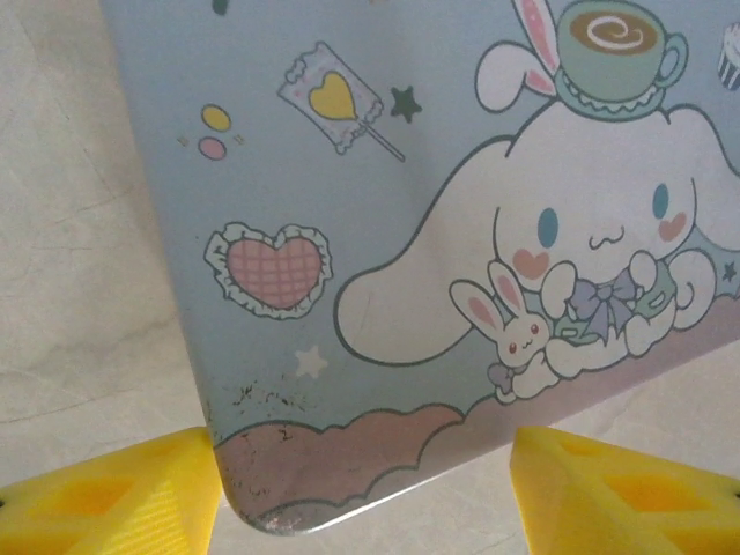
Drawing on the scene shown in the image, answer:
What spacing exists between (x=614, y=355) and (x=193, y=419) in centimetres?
12.4

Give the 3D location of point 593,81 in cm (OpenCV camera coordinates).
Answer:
(4.6, -4.0, 9.0)

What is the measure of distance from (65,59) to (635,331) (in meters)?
0.158

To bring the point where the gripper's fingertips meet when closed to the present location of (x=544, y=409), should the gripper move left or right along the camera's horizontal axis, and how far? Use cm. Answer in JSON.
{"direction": "right", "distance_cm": 3.9}

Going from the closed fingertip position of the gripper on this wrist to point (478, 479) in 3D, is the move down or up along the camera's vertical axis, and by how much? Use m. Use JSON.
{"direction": "down", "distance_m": 0.053}

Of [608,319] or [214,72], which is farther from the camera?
[608,319]

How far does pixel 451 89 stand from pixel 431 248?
2.8 centimetres

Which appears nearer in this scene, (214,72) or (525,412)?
(214,72)

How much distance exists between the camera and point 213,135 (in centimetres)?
7.4

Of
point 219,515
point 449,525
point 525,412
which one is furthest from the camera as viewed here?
point 449,525

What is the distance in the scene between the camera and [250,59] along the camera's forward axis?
0.241 feet

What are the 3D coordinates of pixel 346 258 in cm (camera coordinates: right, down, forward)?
(-0.3, -0.4, 8.0)

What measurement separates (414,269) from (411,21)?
0.140ft

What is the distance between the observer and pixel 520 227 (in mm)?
90

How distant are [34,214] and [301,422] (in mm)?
95

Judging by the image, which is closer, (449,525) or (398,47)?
(398,47)

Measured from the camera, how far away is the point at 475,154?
0.083 meters

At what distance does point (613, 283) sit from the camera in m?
0.103

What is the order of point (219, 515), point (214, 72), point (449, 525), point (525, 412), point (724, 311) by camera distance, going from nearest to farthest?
point (214, 72) → point (525, 412) → point (724, 311) → point (219, 515) → point (449, 525)

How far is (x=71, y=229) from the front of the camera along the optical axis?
12.3 centimetres

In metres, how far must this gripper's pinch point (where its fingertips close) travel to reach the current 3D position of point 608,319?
0.063

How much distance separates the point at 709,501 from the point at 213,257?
0.267 feet

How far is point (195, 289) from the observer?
2.96 inches

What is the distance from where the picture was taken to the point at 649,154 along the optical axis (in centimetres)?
9.9

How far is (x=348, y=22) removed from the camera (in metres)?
0.075

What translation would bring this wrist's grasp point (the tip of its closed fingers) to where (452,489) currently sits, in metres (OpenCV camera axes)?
(0.038, 0.056, 0.102)

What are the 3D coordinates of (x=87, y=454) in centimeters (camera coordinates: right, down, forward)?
(-8.3, 5.3, 13.5)
